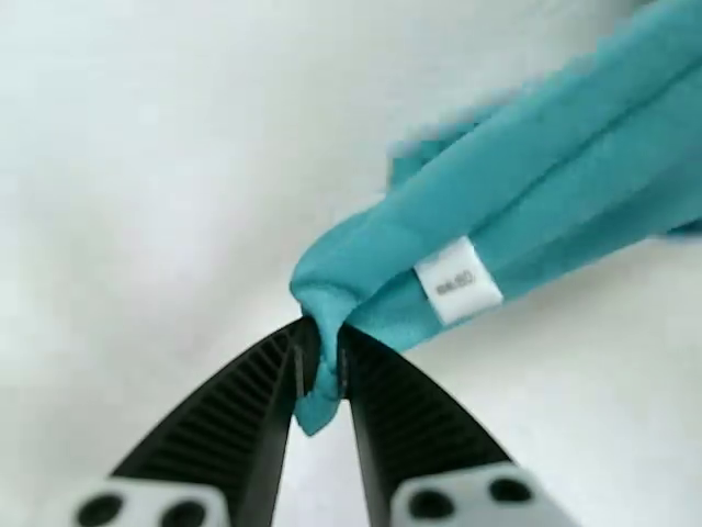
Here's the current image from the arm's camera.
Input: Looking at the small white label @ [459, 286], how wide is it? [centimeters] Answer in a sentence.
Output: The span of the small white label @ [459, 286] from edge to edge is 1.9 cm.
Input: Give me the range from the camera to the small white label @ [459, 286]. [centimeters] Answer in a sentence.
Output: As far as I can tell, the small white label @ [459, 286] is 14.8 cm from the camera.
